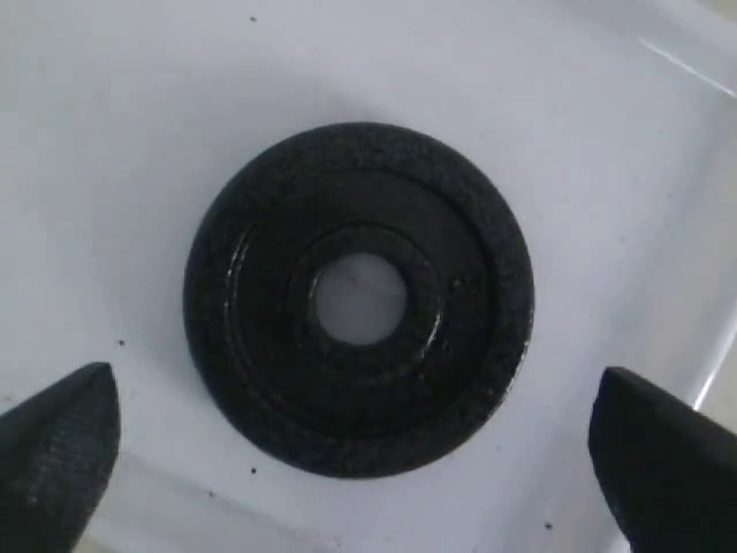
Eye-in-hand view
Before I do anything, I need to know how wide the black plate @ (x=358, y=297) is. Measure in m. 0.092 meters
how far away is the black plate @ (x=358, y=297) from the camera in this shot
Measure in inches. 6.3 inches
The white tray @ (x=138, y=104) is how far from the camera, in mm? 157 millimeters
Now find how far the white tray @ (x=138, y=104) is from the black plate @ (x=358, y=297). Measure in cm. 8.1 centimeters
